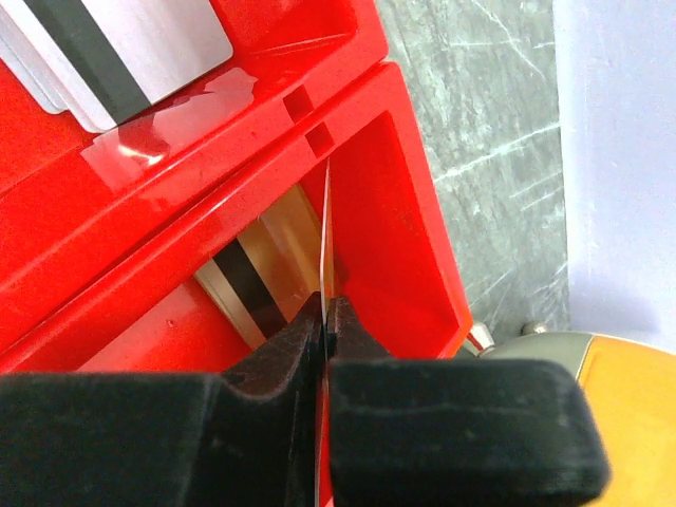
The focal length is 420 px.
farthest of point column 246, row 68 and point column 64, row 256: point column 246, row 68
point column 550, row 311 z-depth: 455 mm
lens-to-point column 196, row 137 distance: 89 mm
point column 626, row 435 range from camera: 226 mm
